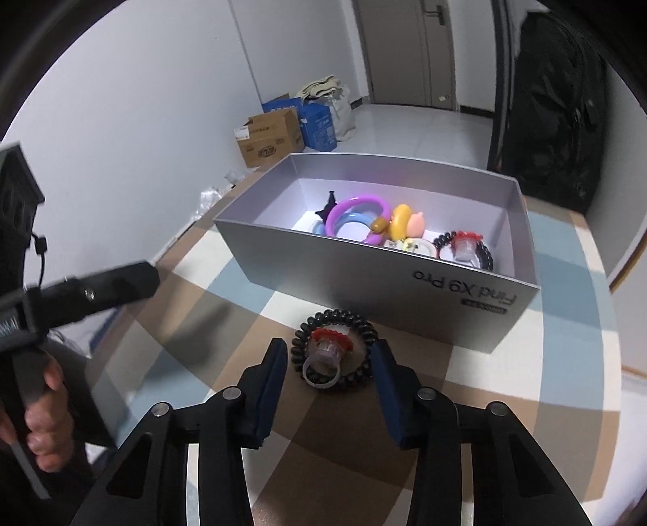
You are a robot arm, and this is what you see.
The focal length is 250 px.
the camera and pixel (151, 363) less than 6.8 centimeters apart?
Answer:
Nope.
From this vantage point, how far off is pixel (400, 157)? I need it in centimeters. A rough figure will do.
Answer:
Around 16 centimeters.
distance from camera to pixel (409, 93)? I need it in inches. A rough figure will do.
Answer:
About 70 inches.
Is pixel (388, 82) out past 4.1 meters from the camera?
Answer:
Nope.
